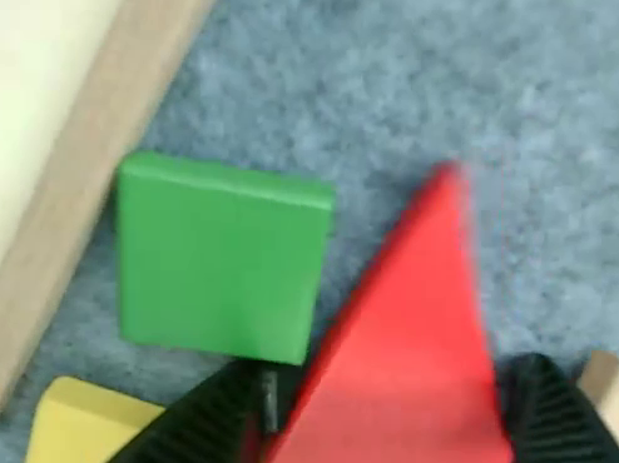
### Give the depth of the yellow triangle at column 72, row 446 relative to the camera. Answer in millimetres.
112 mm

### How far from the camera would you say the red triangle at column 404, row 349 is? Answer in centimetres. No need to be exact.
10 cm

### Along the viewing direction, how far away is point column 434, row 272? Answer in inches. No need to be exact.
4 in

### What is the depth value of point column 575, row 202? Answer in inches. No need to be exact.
4 in

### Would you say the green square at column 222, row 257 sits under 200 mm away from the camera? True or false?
true

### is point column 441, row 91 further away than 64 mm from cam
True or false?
true

